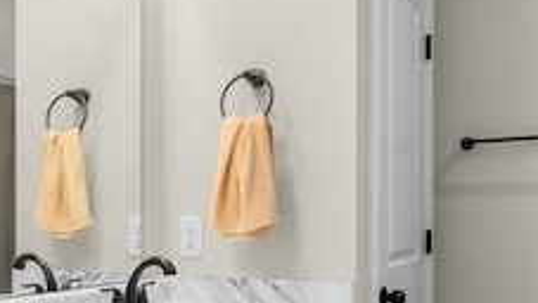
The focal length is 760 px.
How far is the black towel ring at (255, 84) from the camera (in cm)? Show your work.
Edge pixels: (218, 97), (274, 97)
True size: about 15.6 cm
Size in pixels = 274 - 218 = 56 px
Depth = focal length * true size / size in pixels = 760 * 15.6 / 56 = 211.7 cm
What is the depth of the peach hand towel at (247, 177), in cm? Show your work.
Edge pixels: (243, 116), (243, 238)
True size: about 33.0 cm
Size in pixels = 238 - 116 = 122 px
Depth = focal length * true size / size in pixels = 760 * 33.0 / 122 = 205.6 cm
